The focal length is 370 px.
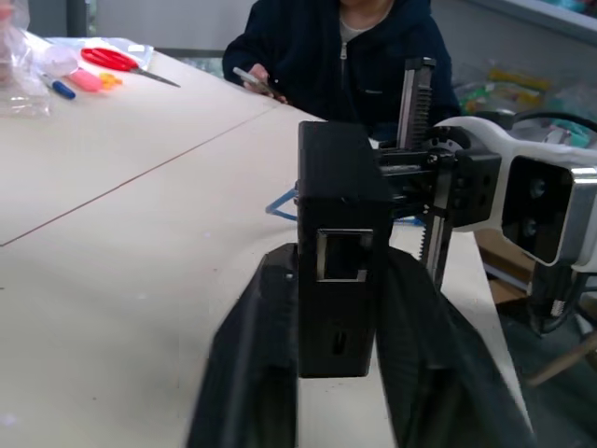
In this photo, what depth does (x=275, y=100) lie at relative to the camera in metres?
0.789

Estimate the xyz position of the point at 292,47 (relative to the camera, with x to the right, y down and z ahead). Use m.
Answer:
(-0.010, -0.433, 0.881)

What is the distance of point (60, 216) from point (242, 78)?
62.2cm

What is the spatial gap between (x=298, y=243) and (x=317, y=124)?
0.048m

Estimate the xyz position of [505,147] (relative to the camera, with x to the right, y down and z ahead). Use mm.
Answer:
(98, -38, 173)

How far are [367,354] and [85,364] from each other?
173 mm

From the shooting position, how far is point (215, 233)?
0.330m

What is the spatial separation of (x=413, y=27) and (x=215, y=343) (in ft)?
3.097

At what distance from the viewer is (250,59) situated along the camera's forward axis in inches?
35.25

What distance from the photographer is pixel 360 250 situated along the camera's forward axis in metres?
0.083

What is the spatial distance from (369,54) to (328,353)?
888 mm

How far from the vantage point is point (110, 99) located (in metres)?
0.505

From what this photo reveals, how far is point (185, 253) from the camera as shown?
0.975 ft

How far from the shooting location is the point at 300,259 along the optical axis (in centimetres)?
8.4

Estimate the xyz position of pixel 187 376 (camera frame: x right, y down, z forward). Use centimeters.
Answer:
(-6.3, 8.6, 21.2)

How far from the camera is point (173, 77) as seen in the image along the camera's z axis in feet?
2.237

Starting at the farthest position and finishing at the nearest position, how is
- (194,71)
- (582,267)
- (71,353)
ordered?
(194,71), (71,353), (582,267)

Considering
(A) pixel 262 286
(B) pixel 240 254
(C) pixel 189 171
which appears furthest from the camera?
(C) pixel 189 171

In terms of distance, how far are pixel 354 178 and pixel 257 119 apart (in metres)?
0.582

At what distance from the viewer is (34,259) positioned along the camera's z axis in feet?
0.809

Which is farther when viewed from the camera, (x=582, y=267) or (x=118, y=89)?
(x=118, y=89)

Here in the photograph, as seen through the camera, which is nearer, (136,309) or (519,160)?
(519,160)

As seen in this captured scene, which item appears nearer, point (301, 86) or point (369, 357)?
point (369, 357)
